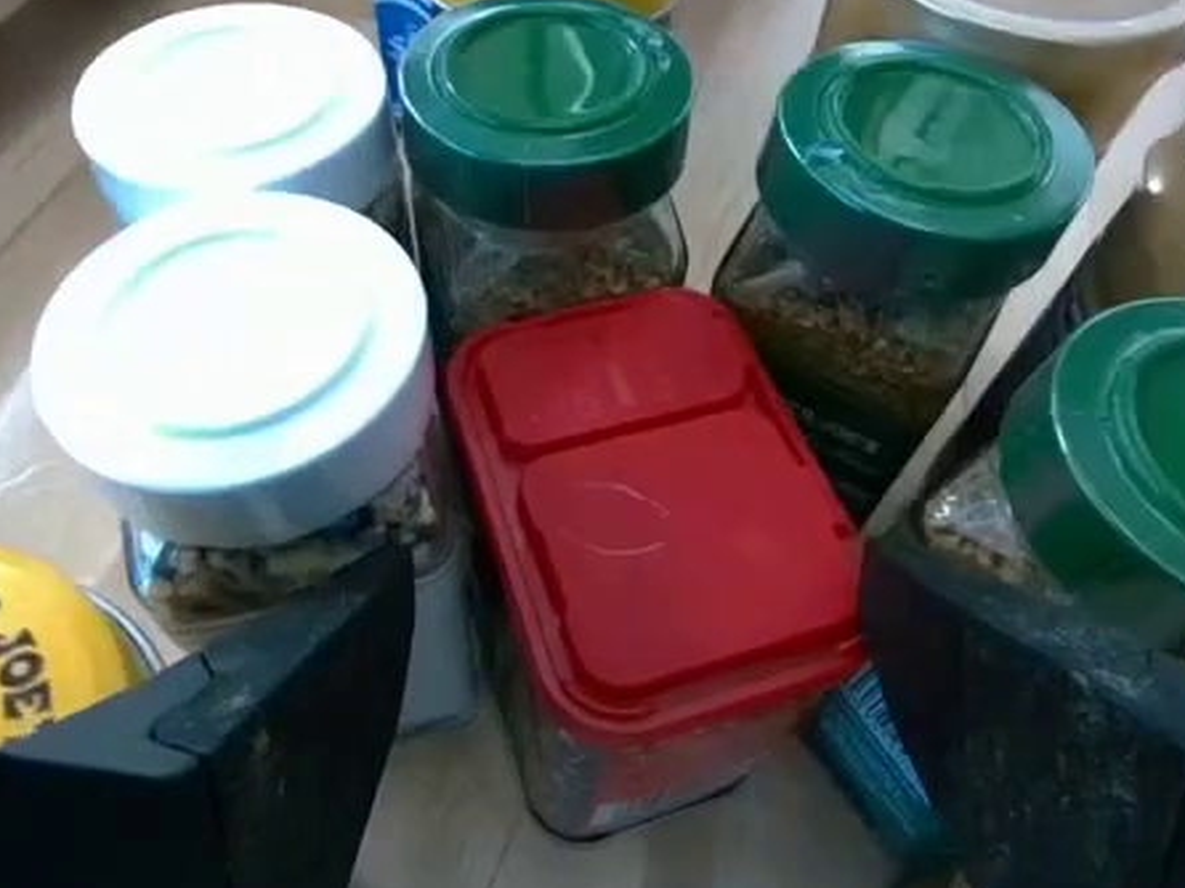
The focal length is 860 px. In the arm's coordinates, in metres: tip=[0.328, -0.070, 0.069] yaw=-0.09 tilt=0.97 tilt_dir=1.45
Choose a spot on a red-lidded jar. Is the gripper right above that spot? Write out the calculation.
Red-lidded jar: pixel (652, 522)
Spot straight below the gripper: (627, 582)
Gap right in the image ≈ 0.003 m
Gap up in the image ≈ 0.007 m
Image right, in the arm's axes = (cos(yaw), sin(yaw)) = (cos(-0.09), sin(-0.09)) = (0.996, -0.090)
Image up, in the arm's axes = (-sin(yaw), cos(yaw)) = (0.090, 0.996)
Move = gap right * image right + gap up * image up = 0.003 * (0.996, -0.090) + 0.007 * (0.090, 0.996) = (0.004, 0.007) m
Target = tip + move = (0.328, -0.070) + (0.004, 0.007) = (0.332, -0.063) m
Distance to move = sqrt(0.004^2 + 0.007^2) = 0.008 m
Lined up (within 0.02 m)? 0.008 < 0.02, so yes
